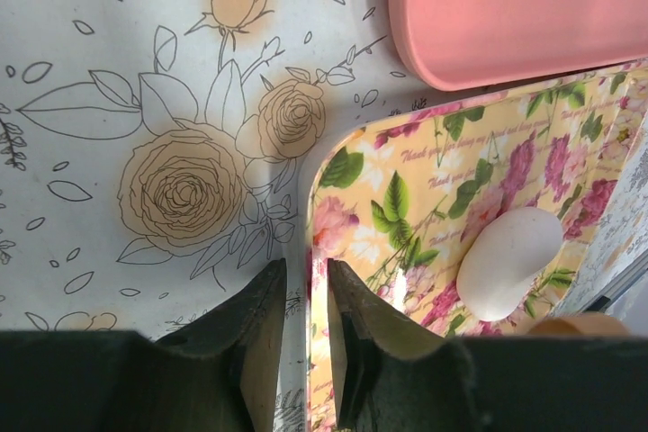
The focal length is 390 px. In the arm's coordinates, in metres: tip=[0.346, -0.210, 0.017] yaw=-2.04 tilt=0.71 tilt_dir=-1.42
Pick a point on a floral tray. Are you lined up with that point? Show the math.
Floral tray: pixel (441, 166)
Spot straight below the gripper: (304, 268)
Error right in the image ≈ 0.079 m
Error up in the image ≈ 0.025 m
Image right, in the arm's axes = (cos(yaw), sin(yaw)) = (cos(-2.04), sin(-2.04)) = (-0.452, -0.892)
Image up, in the arm's axes = (-sin(yaw), cos(yaw)) = (0.892, -0.452)
Move = error right × image right + error up × image up = 0.079 × (-0.452, -0.892) + 0.025 × (0.892, -0.452) = (-0.013, -0.082) m
New position = tip + move = (0.346, -0.210) + (-0.013, -0.082) = (0.333, -0.292) m
Distance to move = √((-0.013)² + (-0.082)²) = 0.083 m
Lined up (within 0.02 m)? 0.083 ≥ 0.02, so no
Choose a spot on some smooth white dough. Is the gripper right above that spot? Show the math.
Smooth white dough: pixel (518, 243)
Spot straight below the gripper: (304, 268)
Error right in the image ≈ 0.136 m
Error up in the image ≈ -0.027 m, ignoring height (the point only appears above the landing spot because of the viewpoint)
Image right, in the arm's axes = (cos(yaw), sin(yaw)) = (cos(-2.04), sin(-2.04)) = (-0.452, -0.892)
Image up, in the arm's axes = (-sin(yaw), cos(yaw)) = (0.892, -0.452)
Move = error right × image right + error up × image up = 0.136 × (-0.452, -0.892) + (-0.027) × (0.892, -0.452) = (-0.086, -0.109) m
New position = tip + move = (0.346, -0.210) + (-0.086, -0.109) = (0.260, -0.319) m
Distance to move = √((-0.086)² + (-0.109)²) = 0.139 m
Lined up (within 0.02 m)? 0.139 ≥ 0.02, so no
